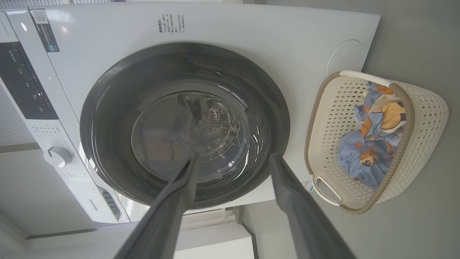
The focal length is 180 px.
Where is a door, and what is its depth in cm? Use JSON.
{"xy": [107, 108], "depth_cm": 32.9}
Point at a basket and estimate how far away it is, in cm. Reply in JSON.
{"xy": [423, 118], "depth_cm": 25.9}
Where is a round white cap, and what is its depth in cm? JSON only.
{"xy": [345, 58], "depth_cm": 40.6}
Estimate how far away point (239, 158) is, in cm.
52.8
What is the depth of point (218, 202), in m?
0.56
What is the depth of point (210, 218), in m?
2.16
